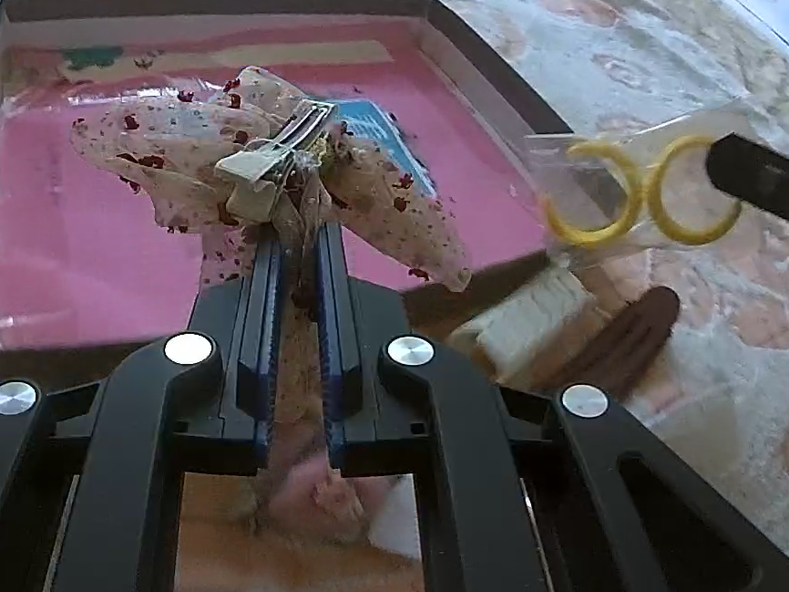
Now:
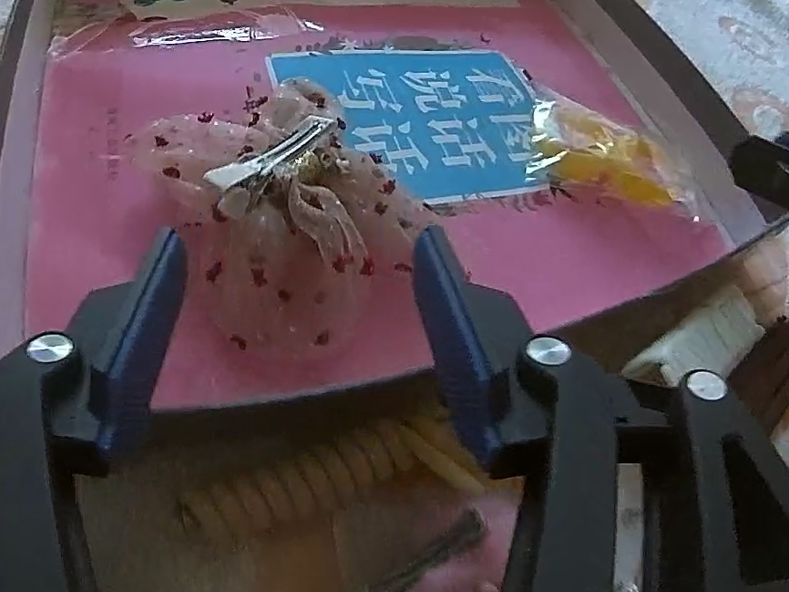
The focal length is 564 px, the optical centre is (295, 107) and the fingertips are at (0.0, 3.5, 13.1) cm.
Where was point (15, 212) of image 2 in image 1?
out of view
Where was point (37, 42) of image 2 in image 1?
out of view
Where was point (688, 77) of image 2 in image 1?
[536, 109]
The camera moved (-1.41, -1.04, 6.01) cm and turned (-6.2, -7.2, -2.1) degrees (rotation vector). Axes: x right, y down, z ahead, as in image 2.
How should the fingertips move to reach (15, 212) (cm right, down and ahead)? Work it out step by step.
In image 1: out of view, so can't triangulate
Depth by eye ~ 15.5 cm
Right of the camera ~ -8.6 cm
Down from the camera ~ 3.2 cm
Offset = (right, down, depth) - fingertips = (-8.6, 3.2, 15.5) - (0.0, 3.5, 13.1) = (-8.6, -0.3, 2.4) cm
Between the fingers? no
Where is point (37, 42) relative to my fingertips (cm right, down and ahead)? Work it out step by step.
In image 1: out of view, so can't triangulate
Depth by eye ~ 20.8 cm
Right of the camera ~ -10.3 cm
Down from the camera ~ -2.6 cm
Offset = (right, down, depth) - fingertips = (-10.3, -2.6, 20.8) - (0.0, 3.5, 13.1) = (-10.3, -6.1, 7.7) cm
Between the fingers? no
